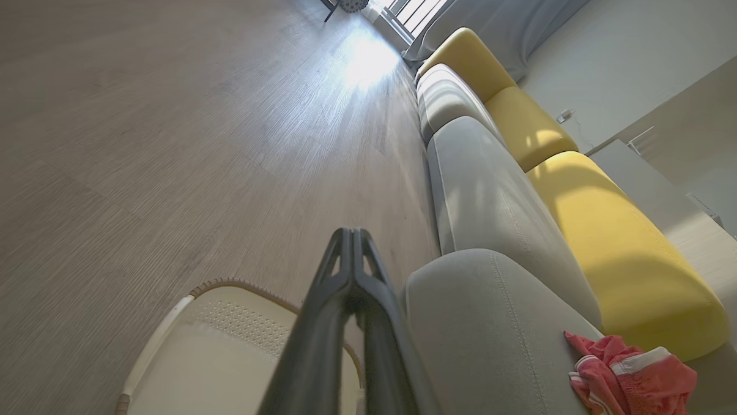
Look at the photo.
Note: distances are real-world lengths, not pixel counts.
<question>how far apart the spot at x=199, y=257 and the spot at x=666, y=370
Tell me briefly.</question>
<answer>approx 76.2 cm</answer>
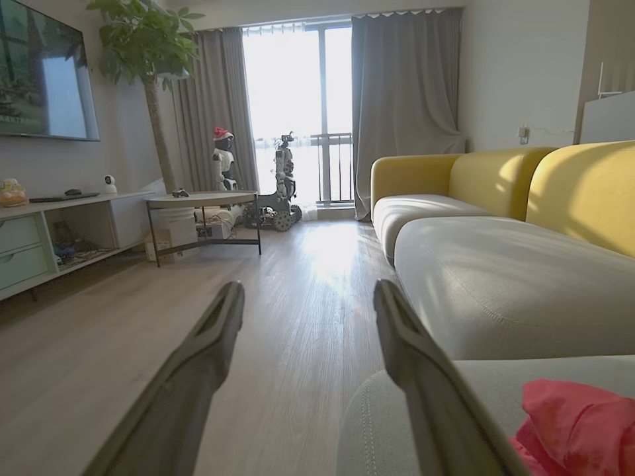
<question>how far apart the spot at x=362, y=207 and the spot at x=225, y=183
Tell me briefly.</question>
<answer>approx 143.0 cm</answer>
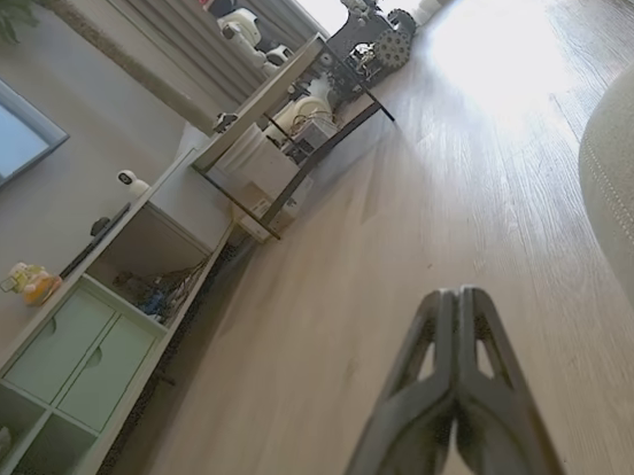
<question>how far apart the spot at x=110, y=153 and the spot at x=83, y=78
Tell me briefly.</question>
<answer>approx 46.6 cm</answer>
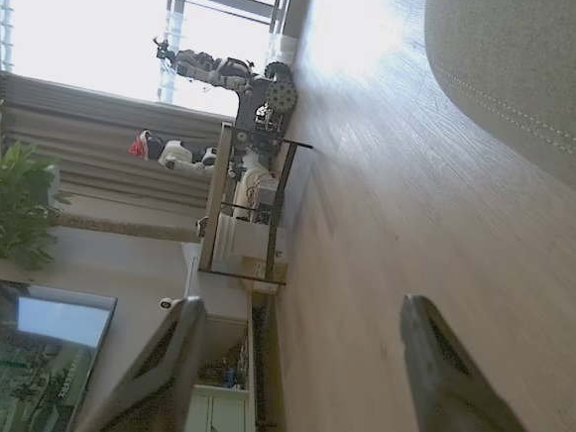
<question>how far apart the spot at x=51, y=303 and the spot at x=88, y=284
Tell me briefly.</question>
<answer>approx 27.1 cm</answer>
